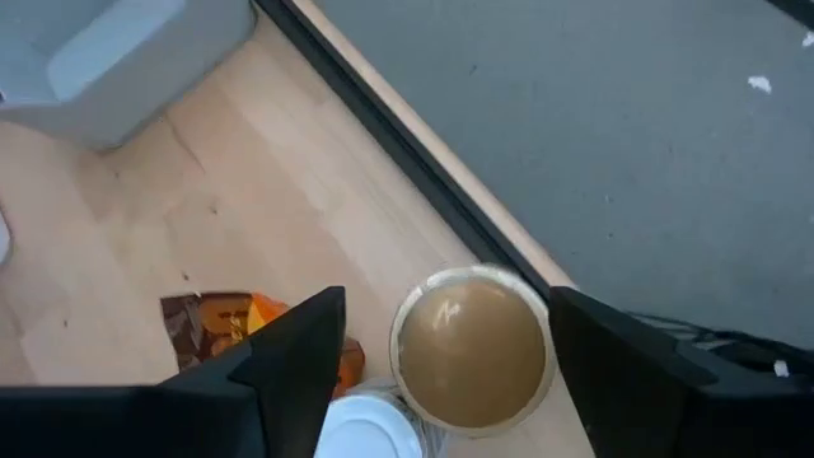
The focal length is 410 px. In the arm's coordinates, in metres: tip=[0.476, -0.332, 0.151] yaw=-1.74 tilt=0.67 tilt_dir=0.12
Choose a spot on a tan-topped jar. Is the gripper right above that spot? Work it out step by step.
Tan-topped jar: pixel (473, 344)
Where the gripper would land: (462, 313)
Error right in the image ≈ 0.003 m
Error up in the image ≈ -0.011 m
Image right, in the arm's axes = (cos(yaw), sin(yaw)) = (cos(-1.74), sin(-1.74)) = (-0.168, -0.986)
Image up, in the arm's axes = (-sin(yaw), cos(yaw)) = (0.986, -0.168)
Move = error right * image right + error up * image up = 0.003 * (-0.168, -0.986) + (-0.011) * (0.986, -0.168) = (-0.011, -0.001) m
New position = tip + move = (0.476, -0.332) + (-0.011, -0.001) = (0.465, -0.333) m
Distance to move = sqrt((-0.011)^2 + (-0.001)^2) = 0.011 m
Lined up (within 0.02 m)? 0.011 < 0.02, so yes
